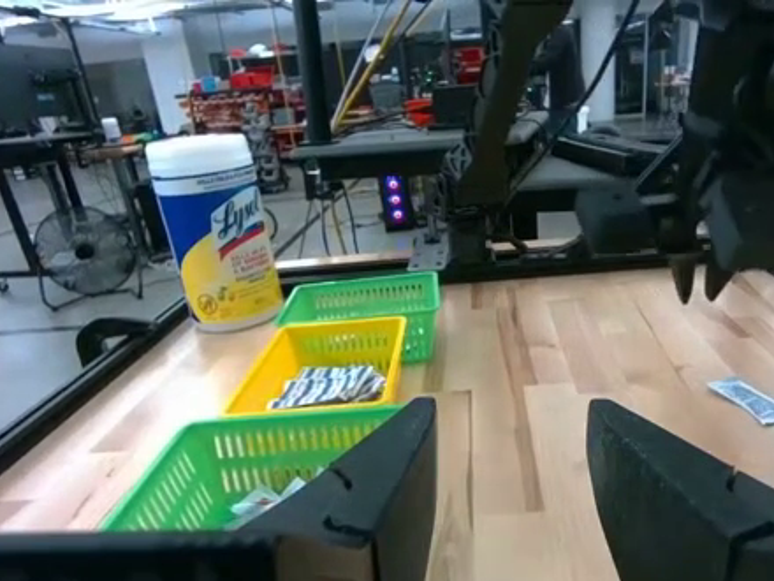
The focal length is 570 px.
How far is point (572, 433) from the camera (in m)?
0.46
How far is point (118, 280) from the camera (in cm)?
345.2
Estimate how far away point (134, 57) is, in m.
4.02
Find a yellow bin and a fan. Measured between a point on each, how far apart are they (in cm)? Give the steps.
Yellow bin: at (329, 344), depth ≈ 56.6 cm
Fan: at (83, 243), depth ≈ 340.0 cm
Difference in the image plane ≈ 220.7 cm
Depth difference = 340.0 - 56.6 = 283.4 cm
Straight-line distance = √(difference in the image plane² + depth difference²) = √(220.7² + 283.4²) = 359.2 cm
